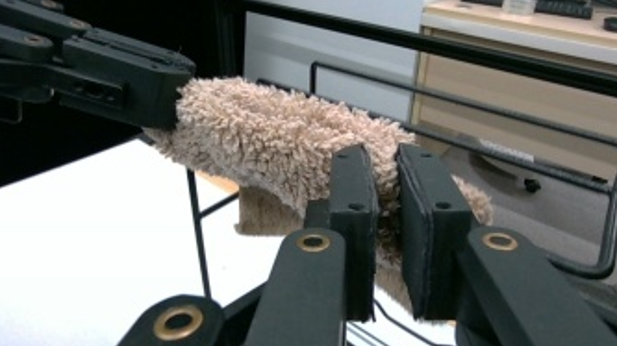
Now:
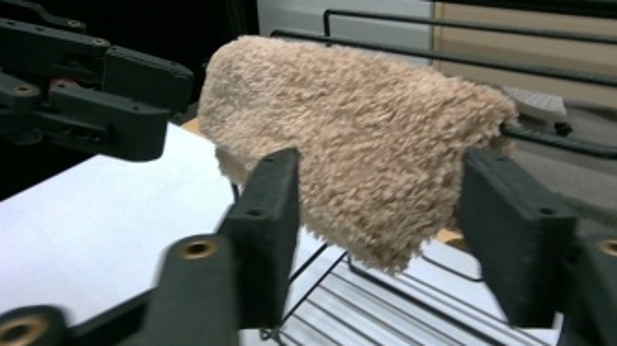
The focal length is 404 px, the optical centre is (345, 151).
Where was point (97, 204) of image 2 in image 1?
[48, 221]
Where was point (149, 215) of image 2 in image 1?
[103, 239]
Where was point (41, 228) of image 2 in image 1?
out of view
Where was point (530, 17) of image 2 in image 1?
[509, 76]
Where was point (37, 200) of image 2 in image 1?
out of view
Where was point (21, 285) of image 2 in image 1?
out of view
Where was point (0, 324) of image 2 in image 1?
on the gripper
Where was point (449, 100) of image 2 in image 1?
moved
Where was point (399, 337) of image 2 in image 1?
out of view
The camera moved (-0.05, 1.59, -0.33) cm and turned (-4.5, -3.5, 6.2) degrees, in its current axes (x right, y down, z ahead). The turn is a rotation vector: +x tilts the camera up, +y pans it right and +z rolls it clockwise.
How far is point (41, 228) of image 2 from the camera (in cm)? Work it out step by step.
Match in image 1: out of view, so can't triangulate
Estimated depth: about 50.2 cm
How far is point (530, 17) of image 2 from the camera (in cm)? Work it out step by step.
Match in image 1: (509, 76)
Lens distortion: small
With the camera's turn undone = (509, 76) rotated by (4.5, 3.5, -6.2) degrees = (531, 21)
Parallax in y = 21 - 17 = 4 px, too small to triangulate
Estimated depth: about 124.0 cm
